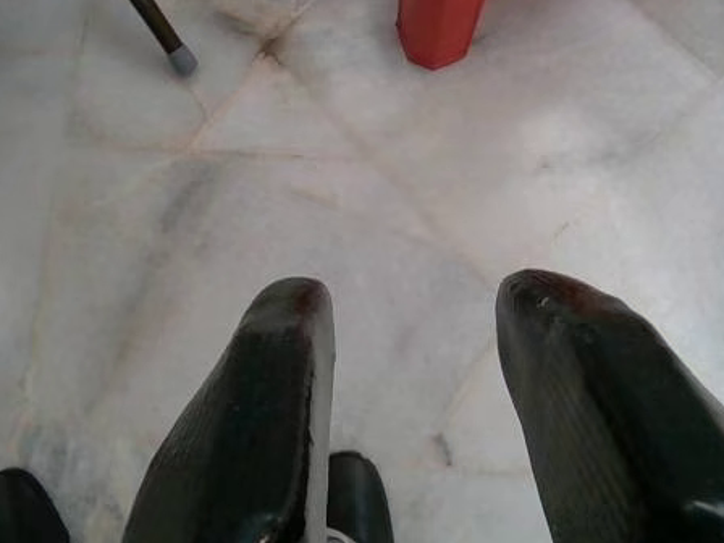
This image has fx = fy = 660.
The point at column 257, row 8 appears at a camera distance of seven hundred twenty-seven millimetres.
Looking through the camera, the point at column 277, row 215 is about six hundred eighty-six millimetres away.
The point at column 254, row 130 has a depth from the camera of seven hundred three millimetres.
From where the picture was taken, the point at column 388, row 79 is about seven hundred five millimetres away.
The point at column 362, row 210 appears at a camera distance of six hundred eighty-two millimetres.
